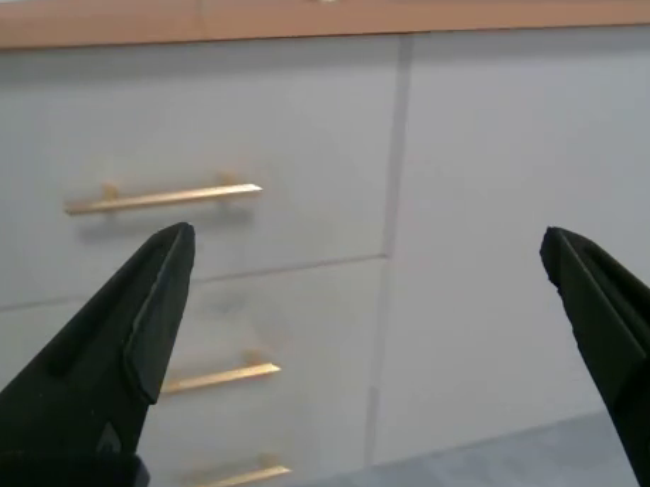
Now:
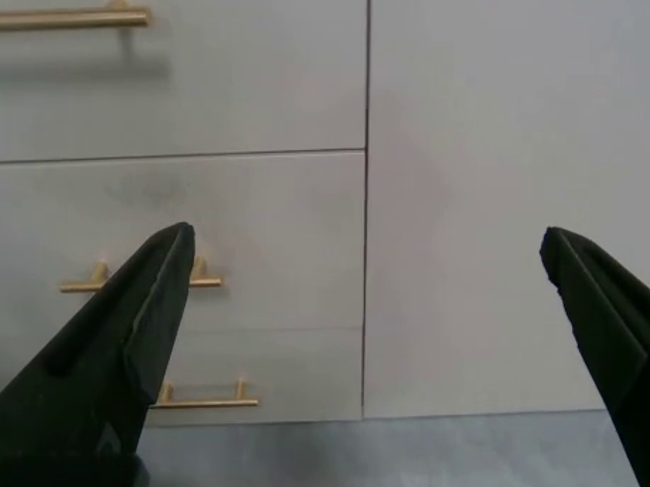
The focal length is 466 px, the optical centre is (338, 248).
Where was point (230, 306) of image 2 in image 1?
[269, 387]
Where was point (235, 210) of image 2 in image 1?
[288, 311]
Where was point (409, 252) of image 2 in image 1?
[406, 325]
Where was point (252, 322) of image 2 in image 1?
[284, 398]
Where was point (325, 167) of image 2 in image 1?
[354, 274]
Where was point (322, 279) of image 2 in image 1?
[342, 354]
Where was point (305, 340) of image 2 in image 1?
[323, 407]
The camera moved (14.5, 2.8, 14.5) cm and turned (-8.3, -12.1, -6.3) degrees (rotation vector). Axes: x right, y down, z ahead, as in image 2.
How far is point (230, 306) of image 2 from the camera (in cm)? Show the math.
Match in image 1: (269, 387)
Lens distortion: small
With the camera's turn undone = (269, 387) rotated by (8.3, 12.1, 6.3) degrees = (358, 312)
Parallax in x = 358 - 230 = 128 px
Pixels from centre = 358 - 338 = 20 px
Depth = (focal length · move right - pixels from centre · move ahead) / parallax = (466 · 14.5 - 20 · 14.5) / 128 = (6757 - 290) / 128 = 6467 / 128 = 50.5 cm
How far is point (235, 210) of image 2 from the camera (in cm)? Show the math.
Match in image 1: (288, 311)
Lens distortion: small
With the camera's turn undone = (288, 311) rotated by (8.3, 12.1, 6.3) degrees = (384, 243)
Parallax in x = 384 - 235 = 149 px
Pixels from centre = 384 - 338 = 46 px
Depth = (focal length · move right - pixels from centre · move ahead) / parallax = (466 · 14.5 - 46 · 14.5) / 149 = (6757 - 667) / 149 = 6090 / 149 = 40.9 cm
